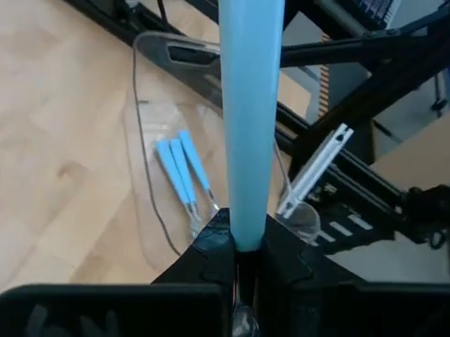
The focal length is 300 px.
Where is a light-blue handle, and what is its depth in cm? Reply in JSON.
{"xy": [185, 135], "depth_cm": 41.1}
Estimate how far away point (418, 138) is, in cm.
176.2
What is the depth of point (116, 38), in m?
0.454
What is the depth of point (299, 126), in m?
0.510
